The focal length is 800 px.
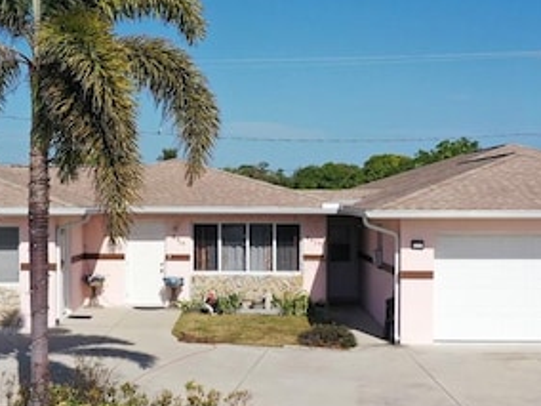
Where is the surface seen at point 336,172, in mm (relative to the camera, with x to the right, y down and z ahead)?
(4050, -1899, 49840)

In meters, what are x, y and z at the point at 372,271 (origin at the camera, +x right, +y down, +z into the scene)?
(2.35, 1.59, 18.67)

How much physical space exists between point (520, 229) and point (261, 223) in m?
6.81

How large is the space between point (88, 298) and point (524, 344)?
10389 mm

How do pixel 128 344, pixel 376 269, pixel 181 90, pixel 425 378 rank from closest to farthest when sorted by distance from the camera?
1. pixel 181 90
2. pixel 425 378
3. pixel 128 344
4. pixel 376 269

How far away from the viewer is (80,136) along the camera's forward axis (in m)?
8.48

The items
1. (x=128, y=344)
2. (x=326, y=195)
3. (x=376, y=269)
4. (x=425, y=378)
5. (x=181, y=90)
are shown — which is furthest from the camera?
(x=326, y=195)

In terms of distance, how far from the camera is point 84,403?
363 inches

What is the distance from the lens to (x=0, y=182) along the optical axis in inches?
662

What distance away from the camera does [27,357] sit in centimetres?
1328

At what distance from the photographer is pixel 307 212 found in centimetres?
1923

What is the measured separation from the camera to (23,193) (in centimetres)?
1630

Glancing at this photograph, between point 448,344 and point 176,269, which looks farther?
point 176,269

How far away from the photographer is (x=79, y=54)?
319 inches

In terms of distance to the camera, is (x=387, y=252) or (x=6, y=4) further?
(x=387, y=252)

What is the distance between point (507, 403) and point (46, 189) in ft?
21.7

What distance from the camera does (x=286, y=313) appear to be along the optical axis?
18812mm

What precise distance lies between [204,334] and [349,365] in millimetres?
3488

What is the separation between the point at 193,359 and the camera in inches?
531

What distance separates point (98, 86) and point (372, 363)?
24.2 feet

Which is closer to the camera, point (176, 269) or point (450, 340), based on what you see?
point (450, 340)

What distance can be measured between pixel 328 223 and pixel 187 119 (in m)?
12.1

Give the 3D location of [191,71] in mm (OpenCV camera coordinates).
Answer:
(-942, -1562, 9396)
